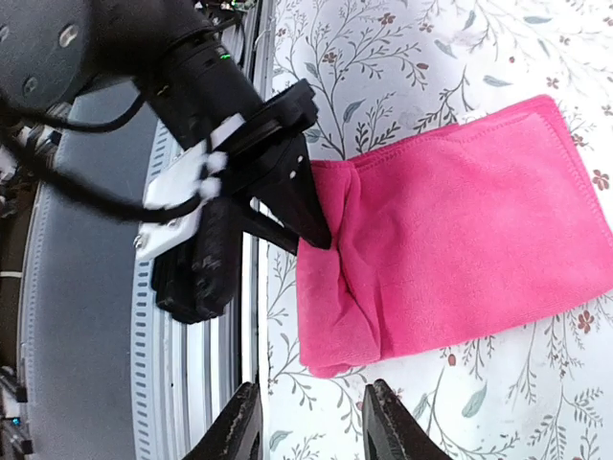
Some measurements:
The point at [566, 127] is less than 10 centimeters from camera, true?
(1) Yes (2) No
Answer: (2) No
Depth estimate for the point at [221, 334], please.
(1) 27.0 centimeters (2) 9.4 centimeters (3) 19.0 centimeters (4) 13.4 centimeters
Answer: (1) 27.0 centimeters
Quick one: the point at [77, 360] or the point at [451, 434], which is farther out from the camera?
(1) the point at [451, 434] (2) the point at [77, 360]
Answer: (2) the point at [77, 360]
